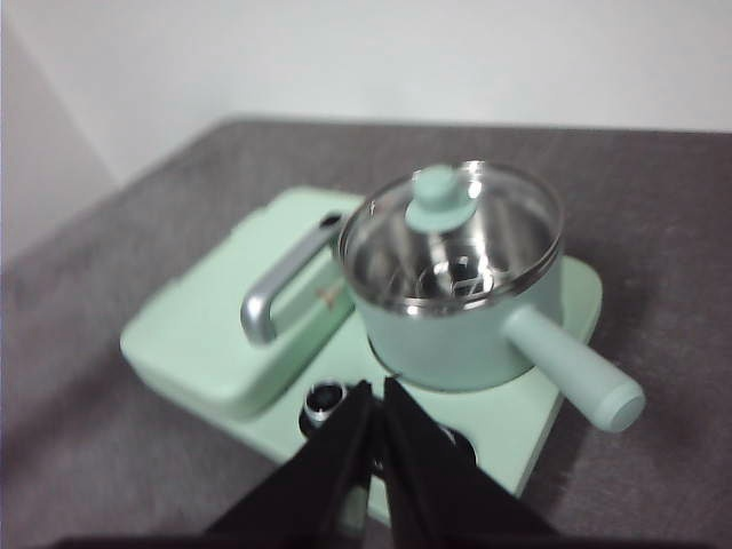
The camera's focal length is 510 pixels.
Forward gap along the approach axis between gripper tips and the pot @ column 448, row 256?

29.3cm

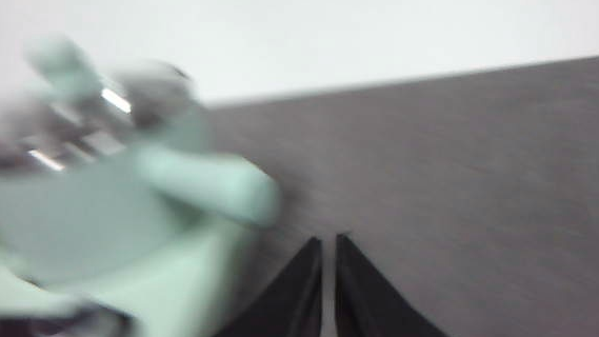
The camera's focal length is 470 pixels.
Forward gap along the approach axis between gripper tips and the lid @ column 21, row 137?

22.9cm

